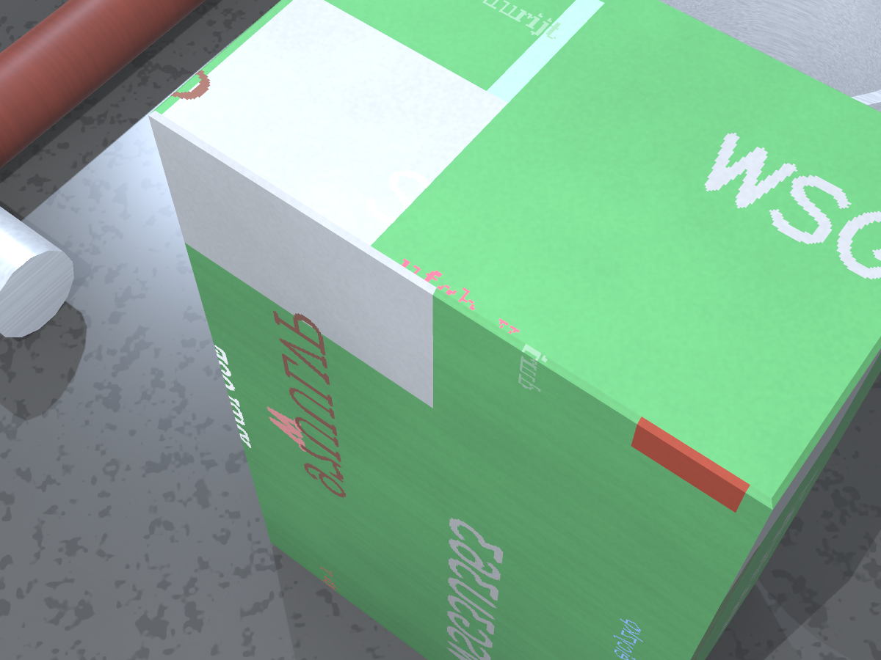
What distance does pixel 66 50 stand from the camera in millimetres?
366

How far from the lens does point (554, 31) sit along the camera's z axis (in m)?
0.187

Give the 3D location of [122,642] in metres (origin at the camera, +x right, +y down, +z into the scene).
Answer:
(-0.075, 0.073, 0.299)

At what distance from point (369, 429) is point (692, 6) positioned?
0.203 m

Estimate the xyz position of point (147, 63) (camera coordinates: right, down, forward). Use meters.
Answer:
(-0.091, -0.083, 0.396)

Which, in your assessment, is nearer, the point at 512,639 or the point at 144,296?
the point at 512,639

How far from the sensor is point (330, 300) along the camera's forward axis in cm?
18.5

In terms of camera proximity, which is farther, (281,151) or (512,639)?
(512,639)

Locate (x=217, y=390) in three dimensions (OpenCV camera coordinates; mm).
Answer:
(-58, 16, 334)

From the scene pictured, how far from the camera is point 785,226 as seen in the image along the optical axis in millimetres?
168

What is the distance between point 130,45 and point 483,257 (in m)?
0.248

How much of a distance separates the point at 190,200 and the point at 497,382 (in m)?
0.057

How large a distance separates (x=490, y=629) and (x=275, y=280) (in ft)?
0.307

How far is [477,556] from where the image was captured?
0.223m

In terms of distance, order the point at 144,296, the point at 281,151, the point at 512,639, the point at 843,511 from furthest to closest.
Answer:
the point at 144,296
the point at 843,511
the point at 512,639
the point at 281,151

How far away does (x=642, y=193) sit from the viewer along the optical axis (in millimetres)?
171

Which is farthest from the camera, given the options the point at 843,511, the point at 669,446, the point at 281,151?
the point at 843,511

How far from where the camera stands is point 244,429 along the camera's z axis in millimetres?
257

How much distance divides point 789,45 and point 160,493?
21.5 cm

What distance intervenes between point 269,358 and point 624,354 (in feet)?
0.263

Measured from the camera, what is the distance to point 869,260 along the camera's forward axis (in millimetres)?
165

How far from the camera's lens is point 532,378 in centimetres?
16.2
